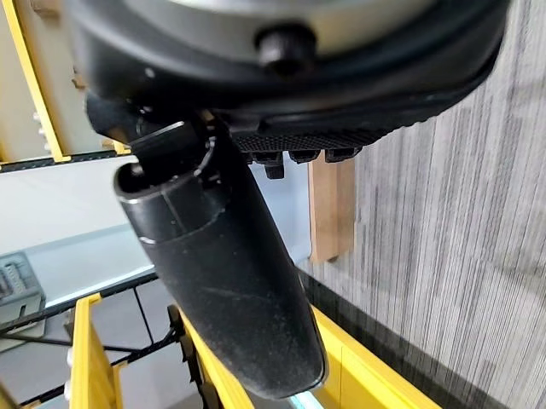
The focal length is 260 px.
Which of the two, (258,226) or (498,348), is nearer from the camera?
(258,226)

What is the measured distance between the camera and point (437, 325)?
2.445ft

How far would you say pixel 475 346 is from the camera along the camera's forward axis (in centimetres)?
66.8

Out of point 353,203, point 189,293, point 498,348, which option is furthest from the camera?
point 353,203

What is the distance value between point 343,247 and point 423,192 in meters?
0.348

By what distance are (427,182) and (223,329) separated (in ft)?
2.338

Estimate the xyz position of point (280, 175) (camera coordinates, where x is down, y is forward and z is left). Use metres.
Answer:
(-0.022, 0.147, -0.004)

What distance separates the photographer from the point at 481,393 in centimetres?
68.7

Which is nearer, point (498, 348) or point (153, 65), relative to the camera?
point (153, 65)

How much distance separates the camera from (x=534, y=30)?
417 millimetres

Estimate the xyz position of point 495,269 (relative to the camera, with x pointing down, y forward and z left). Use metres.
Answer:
(0.128, 0.580, -0.501)

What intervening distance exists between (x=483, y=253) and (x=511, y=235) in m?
0.073

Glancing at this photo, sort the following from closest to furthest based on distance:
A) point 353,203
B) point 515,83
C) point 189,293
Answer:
point 189,293
point 515,83
point 353,203

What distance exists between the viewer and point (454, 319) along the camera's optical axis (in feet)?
2.285

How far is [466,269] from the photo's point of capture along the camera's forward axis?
0.635 metres

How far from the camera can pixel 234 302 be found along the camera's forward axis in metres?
0.070

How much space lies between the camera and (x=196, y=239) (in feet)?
0.205

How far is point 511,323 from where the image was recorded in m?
0.581

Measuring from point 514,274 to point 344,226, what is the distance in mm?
454

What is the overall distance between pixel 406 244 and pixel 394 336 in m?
0.368

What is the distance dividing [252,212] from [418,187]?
2.365 feet

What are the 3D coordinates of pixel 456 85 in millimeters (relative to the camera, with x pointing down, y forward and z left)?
(-30, 61, -43)

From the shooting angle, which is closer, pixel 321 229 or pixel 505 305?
pixel 505 305
